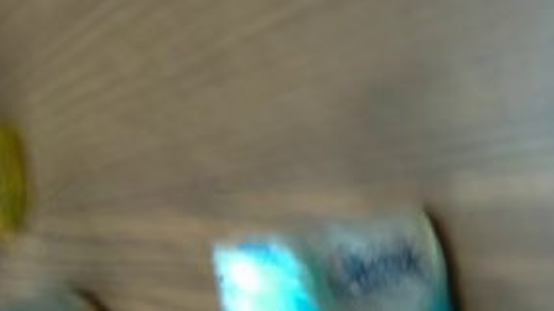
how far away is the surface at (201,131) from the camera in this shot
212 millimeters.
Could you estimate how far the surface at (0,152) is from the camera?
287 millimeters.
the depth at the surface at (162,247)?
228 millimeters.
Is the surface at (457,86) nearer than 400 millimeters to the camera or not? Answer yes or no.
Yes.
Need to know the nearer one: the surface at (477,30) or the surface at (57,43).
The surface at (477,30).
i need the depth for the surface at (436,129)
158 millimeters.
